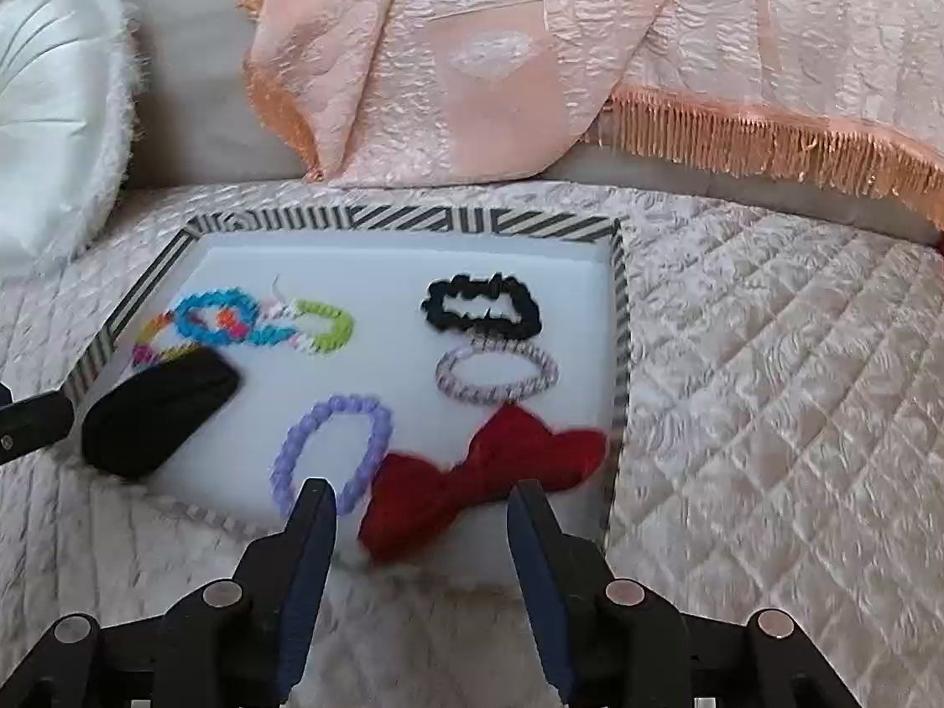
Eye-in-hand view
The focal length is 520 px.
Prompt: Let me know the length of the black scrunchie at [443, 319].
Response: 0.068m.

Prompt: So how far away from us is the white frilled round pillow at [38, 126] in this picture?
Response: 0.383m.

